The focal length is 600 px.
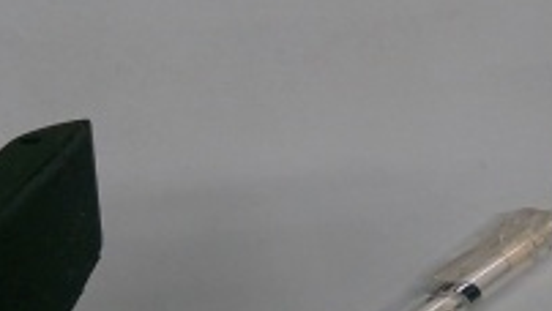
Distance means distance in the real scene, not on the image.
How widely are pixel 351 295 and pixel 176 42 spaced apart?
11.2cm

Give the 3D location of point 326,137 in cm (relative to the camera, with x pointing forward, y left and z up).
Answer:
(20.9, -1.8, 0.6)

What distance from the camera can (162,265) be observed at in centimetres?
17.3

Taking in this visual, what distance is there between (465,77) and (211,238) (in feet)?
0.415

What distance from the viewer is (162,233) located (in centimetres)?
17.8

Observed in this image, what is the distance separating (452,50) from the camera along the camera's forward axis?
0.246 metres

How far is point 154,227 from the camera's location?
17.9 centimetres

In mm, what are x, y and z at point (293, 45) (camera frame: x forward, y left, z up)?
(231, -7, 43)

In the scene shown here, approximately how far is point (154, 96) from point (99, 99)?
0.71 inches

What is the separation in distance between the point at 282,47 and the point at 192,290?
4.07 inches

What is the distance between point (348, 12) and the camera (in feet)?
0.814

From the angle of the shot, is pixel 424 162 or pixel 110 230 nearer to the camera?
pixel 110 230

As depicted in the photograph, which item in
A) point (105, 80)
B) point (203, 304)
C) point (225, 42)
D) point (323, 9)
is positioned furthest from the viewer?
point (323, 9)

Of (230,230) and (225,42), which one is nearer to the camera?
(230,230)

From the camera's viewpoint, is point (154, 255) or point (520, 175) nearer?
point (154, 255)

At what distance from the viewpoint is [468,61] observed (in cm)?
24.4

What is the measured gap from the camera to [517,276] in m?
0.192

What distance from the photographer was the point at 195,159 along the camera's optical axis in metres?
0.195

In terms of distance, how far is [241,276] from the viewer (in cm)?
17.5

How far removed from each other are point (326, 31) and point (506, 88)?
0.254ft

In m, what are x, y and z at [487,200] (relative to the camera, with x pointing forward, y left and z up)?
(0.206, -0.074, -0.016)

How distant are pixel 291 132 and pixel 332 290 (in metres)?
0.058

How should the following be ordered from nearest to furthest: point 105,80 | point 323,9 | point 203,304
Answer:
point 203,304, point 105,80, point 323,9
